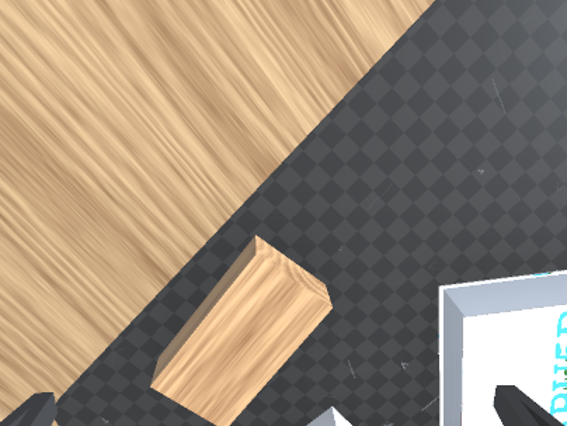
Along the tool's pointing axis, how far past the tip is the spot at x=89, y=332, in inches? 5.1
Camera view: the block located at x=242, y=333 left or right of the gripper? left
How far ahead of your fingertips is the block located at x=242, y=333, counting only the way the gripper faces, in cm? 10.4
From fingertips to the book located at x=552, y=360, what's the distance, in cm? 16.8
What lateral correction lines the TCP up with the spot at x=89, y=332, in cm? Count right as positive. -9.0
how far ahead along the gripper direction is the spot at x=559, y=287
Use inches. 4.7
